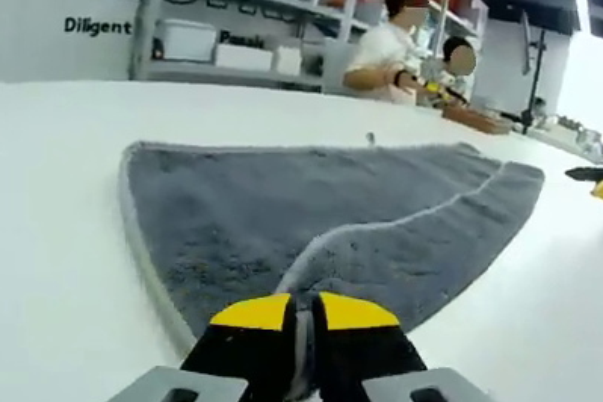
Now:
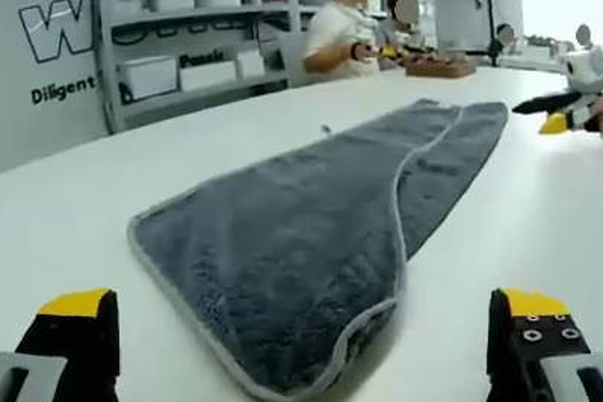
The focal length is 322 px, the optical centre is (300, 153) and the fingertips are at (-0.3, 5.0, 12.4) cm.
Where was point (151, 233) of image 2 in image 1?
[146, 180]
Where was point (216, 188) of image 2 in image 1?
[237, 157]
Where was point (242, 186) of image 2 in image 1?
[269, 166]
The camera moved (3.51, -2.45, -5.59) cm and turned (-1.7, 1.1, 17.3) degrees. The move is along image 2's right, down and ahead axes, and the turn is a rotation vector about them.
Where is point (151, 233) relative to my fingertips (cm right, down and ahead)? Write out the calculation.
In image 1: (146, 180)
Lens distortion: too large to triangulate
Estimated depth: about 27.6 cm
Right of the camera: about -14.2 cm
Down from the camera: about 7.6 cm
Offset = (right, down, depth) - fingertips = (-14.2, 7.6, 27.6) - (-0.3, 5.0, 12.4) = (-13.9, 2.6, 15.2) cm
Between the fingers? no
